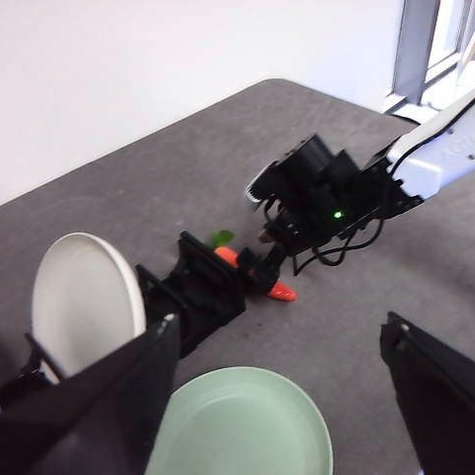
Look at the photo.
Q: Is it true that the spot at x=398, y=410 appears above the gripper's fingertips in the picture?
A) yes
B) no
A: B
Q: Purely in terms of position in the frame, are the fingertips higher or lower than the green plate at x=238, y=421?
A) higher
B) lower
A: A
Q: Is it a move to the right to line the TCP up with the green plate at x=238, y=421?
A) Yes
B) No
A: B
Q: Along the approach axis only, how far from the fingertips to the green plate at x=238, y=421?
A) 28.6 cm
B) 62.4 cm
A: A
